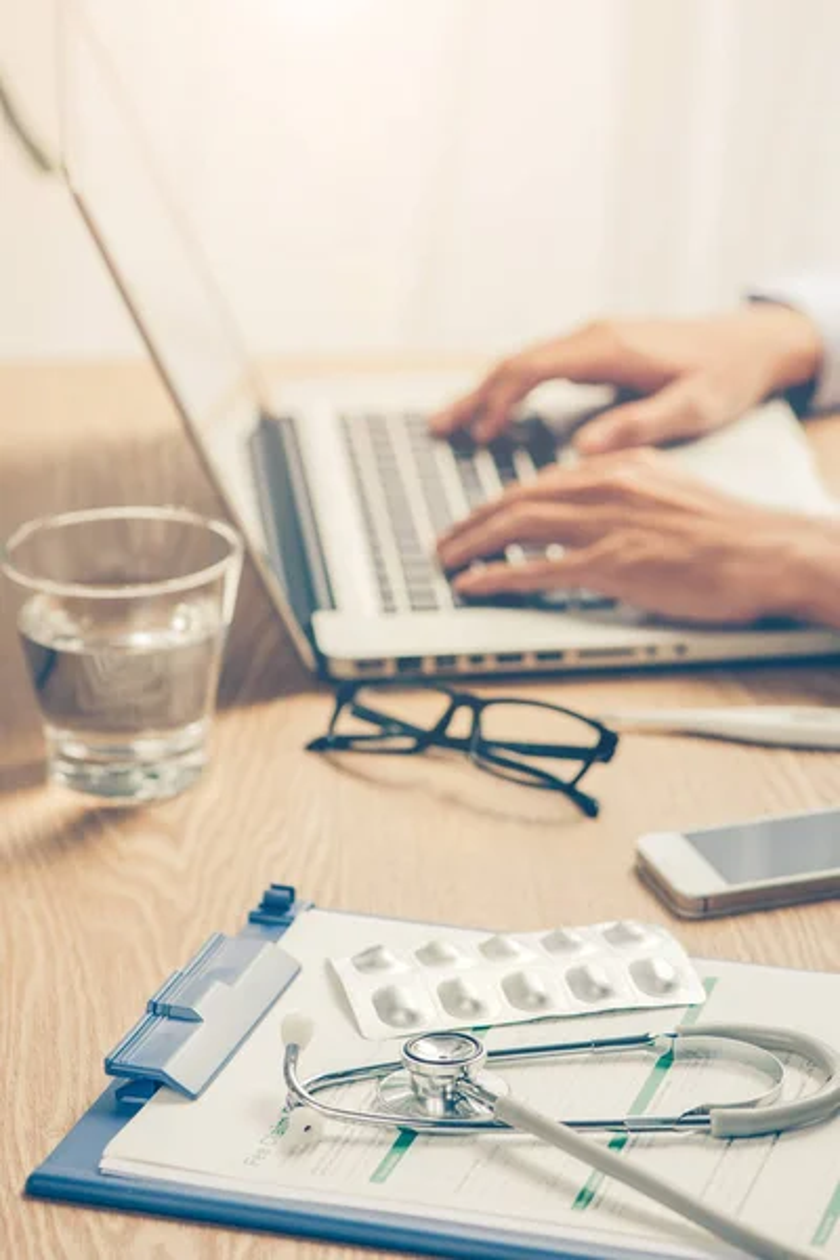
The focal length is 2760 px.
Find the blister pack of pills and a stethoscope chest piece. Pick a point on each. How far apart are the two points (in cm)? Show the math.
Blister pack of pills: pixel (517, 979), depth ≈ 93.6 cm
Stethoscope chest piece: pixel (439, 1080), depth ≈ 86.4 cm
Difference in the image plane ≈ 3.5 cm
Depth difference = 93.6 - 86.4 = 7.2 cm
Total distance = √(difference in the image plane² + depth difference²) = √(3.5² + 7.2²) = 8.0 cm
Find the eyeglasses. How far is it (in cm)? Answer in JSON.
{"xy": [473, 733], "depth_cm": 114.3}
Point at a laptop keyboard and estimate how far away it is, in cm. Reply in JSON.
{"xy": [435, 500], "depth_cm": 139.4}
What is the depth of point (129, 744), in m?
1.095
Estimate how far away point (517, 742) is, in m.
1.143
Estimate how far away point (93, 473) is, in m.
1.502
